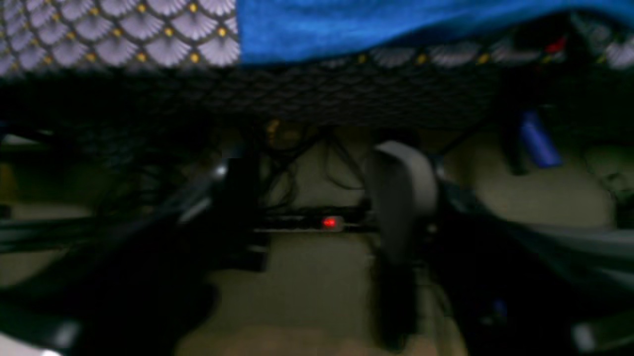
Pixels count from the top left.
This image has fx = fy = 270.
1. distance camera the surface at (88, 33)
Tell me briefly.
From the lens, the surface at (88, 33) is about 7.7 in away.
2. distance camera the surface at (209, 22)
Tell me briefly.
From the lens, the surface at (209, 22) is about 7.5 in away.
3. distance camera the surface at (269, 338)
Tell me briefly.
From the lens, the surface at (269, 338) is about 34.5 in away.
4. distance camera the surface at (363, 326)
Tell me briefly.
From the lens, the surface at (363, 326) is about 33.9 in away.
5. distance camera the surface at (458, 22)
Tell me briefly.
From the lens, the surface at (458, 22) is about 6.5 in away.
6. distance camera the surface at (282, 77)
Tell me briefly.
From the lens, the surface at (282, 77) is about 7.9 in away.
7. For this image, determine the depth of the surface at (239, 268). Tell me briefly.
The z-distance from the camera to the surface at (239, 268) is 34.9 in.
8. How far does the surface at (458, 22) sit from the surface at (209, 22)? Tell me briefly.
Measured point to point, the surface at (209, 22) and the surface at (458, 22) are 6.6 in apart.
